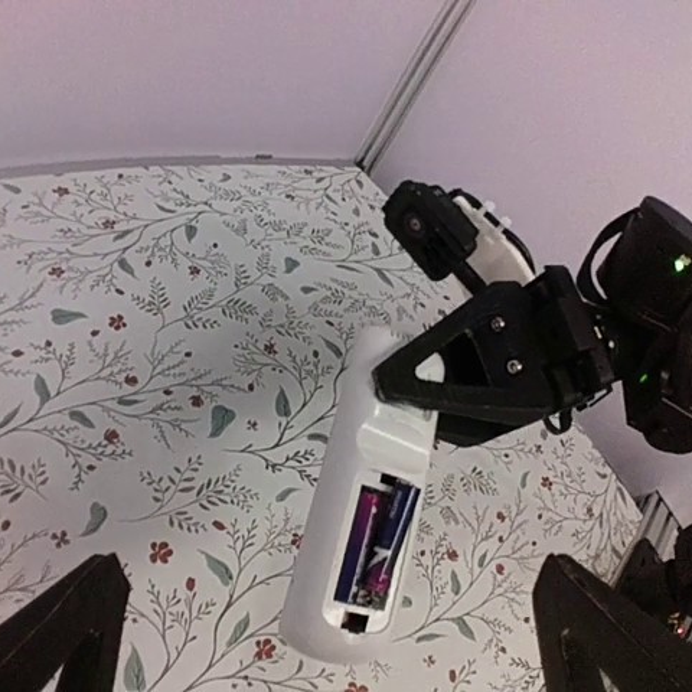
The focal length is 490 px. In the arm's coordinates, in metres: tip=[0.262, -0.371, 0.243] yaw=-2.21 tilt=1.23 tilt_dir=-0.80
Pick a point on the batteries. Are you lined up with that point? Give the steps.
Batteries: pixel (374, 537)
Where the gripper would land if lowered vertically: (165, 662)
Gap right in the image ≈ 0.046 m
Gap up in the image ≈ 0.040 m
Image right, in the arm's axes = (cos(yaw), sin(yaw)) = (cos(-2.21), sin(-2.21)) = (-0.597, -0.803)
Image up, in the arm's axes = (-sin(yaw), cos(yaw)) = (0.803, -0.597)
Move = gap right × image right + gap up × image up = 0.046 × (-0.597, -0.803) + 0.040 × (0.803, -0.597) = (0.005, -0.061) m
Goal = tip + move = (0.262, -0.371) + (0.005, -0.061) = (0.267, -0.432) m
Length of the move = √(0.005² + (-0.061)²) = 0.061 m
Lined up (within 0.02 m)? 0.061 ≥ 0.02, so no
